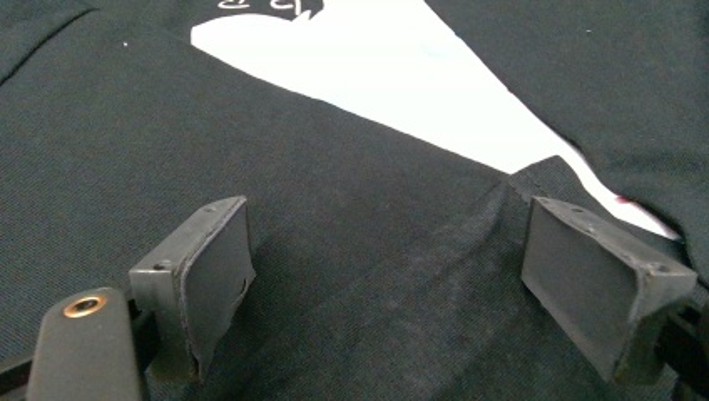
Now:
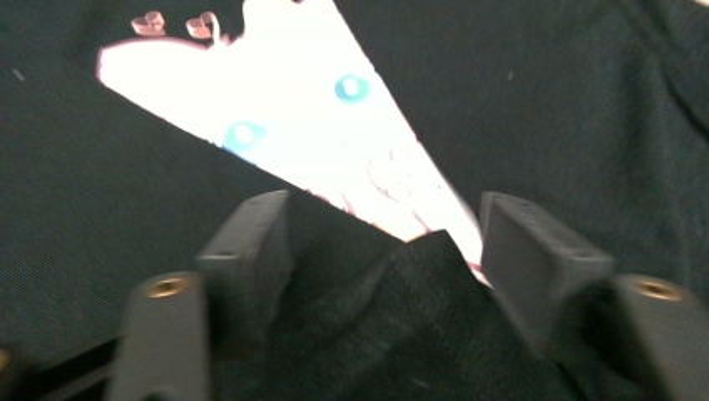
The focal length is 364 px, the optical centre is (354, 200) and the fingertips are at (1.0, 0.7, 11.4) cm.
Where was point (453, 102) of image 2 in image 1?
[537, 57]
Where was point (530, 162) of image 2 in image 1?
[625, 104]
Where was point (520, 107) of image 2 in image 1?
[604, 58]
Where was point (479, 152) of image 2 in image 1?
[571, 97]
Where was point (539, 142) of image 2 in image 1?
[630, 86]
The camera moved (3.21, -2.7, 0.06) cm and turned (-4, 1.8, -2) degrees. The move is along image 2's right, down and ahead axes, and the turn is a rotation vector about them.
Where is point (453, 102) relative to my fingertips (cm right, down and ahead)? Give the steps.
In image 1: (537, 57)
Lens distortion: small
Without the rotation = (537, 57) rotated by (4, -1.8, 2) degrees = (533, 36)
Disparity in x = 533 − 453 = 80 px
Pixels from centre = 533 − 354 = 179 px
Depth = (focal length × move right − pixels from centre × move ahead) / disparity = (364 × 3.21 − 179 × 0.06) / 80 = (1168.44 − 10.74) / 80 = 1157.7 / 80 = 14.5 cm
Right of the camera = (x − centre x) × depth / focal length = (453 − 354) × 14.5 / 364 = 3.9 cm
Down from the camera = (y − centre y) × depth / focal length = (102 − 200) × 14.5 / 364 = -3.9 cm
From the fingertips = (right, down, depth) − fingertips = (3.9, -3.9, 14.5) − (1.0, 0.7, 11.4) = (2.9, -4.6, 3.1) cm
Is that point where the fingertips would close? no
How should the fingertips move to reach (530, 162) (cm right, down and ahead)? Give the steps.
In image 1: (625, 104)
Lens distortion: small
Without the rotation = (625, 104) rotated by (4, -1.8, 2) degrees = (616, 88)
Disparity in x = 616 − 530 = 86 px
Pixels from centre = 616 − 354 = 262 px
Depth = (focal length × move right − pixels from centre × move ahead) / disparity = (364 × 3.21 − 262 × 0.06) / 86 = (1168.44 − 15.72) / 86 = 1152.72 / 86 = 13.4 cm
Right of the camera = (x − centre x) × depth / focal length = (530 − 354) × 13.4 / 364 = 6.5 cm
Down from the camera = (y − centre y) × depth / focal length = (162 − 200) × 13.4 / 364 = -1.4 cm
From the fingertips = (right, down, depth) − fingertips = (6.5, -1.4, 13.4) − (1.0, 0.7, 11.4) = (5.5, -2.1, 2.0) cm
Is that point where the fingertips would close? no
